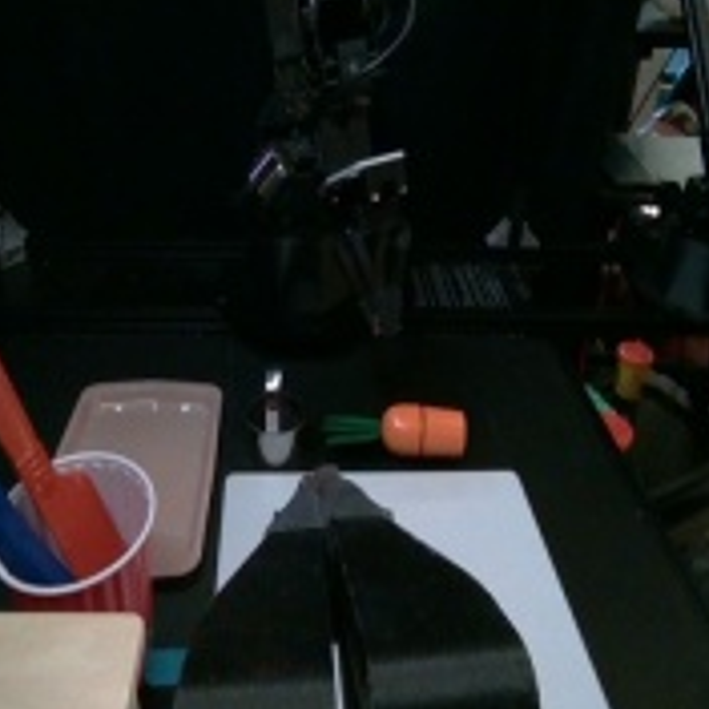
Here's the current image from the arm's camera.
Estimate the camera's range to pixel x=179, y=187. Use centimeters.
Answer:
roughly 83.9 centimeters
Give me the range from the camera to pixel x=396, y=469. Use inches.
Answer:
roughly 21.7 inches
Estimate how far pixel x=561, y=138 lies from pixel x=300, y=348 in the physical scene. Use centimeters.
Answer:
roughly 40.9 centimeters
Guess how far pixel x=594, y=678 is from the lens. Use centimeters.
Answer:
roughly 41.4 centimeters
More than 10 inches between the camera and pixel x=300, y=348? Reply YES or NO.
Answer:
YES
